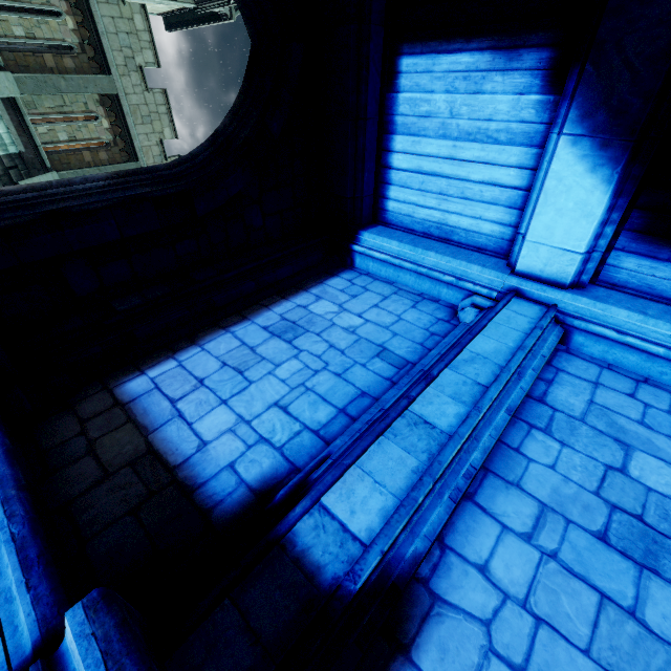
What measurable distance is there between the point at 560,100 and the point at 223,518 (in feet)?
15.7

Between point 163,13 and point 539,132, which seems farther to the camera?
point 163,13

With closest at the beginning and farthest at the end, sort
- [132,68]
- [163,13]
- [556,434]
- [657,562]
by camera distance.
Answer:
[657,562], [556,434], [132,68], [163,13]

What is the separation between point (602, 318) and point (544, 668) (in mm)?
3232

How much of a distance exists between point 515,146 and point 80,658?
541 cm

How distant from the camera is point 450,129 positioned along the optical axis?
4.39 metres

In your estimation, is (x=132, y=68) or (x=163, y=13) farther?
(x=163, y=13)

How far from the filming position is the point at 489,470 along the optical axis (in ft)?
8.69

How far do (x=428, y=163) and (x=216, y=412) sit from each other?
14.2ft

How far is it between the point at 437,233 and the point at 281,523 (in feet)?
15.0

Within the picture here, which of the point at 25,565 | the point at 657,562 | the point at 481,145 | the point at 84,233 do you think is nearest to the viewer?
the point at 25,565

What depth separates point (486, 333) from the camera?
3465mm

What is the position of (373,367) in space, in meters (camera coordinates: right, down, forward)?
(0.41, 0.34, 3.61)

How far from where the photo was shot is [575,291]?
3.82m

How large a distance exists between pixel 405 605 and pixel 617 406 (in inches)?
107

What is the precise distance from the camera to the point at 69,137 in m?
13.9

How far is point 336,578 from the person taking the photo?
1.75 m

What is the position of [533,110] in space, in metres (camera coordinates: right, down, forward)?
(2.20, -2.51, 3.74)

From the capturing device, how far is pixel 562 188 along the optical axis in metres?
3.46

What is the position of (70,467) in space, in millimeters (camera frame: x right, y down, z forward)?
(-2107, 1047, 2670)

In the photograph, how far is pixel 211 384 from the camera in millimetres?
3408

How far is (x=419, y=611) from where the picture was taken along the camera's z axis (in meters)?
1.93

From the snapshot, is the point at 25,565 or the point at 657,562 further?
the point at 657,562
